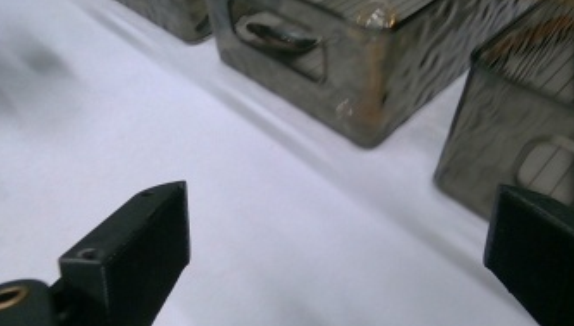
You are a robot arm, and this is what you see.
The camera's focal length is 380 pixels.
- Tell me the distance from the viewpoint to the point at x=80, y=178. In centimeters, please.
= 22.5
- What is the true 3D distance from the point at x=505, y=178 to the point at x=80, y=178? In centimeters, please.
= 22.7
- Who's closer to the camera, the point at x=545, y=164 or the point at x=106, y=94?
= point at x=545, y=164
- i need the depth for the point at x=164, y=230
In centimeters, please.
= 8.4
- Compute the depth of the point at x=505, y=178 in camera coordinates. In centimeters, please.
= 15.8
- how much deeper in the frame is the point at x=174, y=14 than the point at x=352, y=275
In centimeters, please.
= 13.2
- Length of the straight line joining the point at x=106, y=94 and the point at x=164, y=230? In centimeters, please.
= 23.1
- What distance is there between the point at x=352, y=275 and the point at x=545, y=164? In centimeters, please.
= 9.1
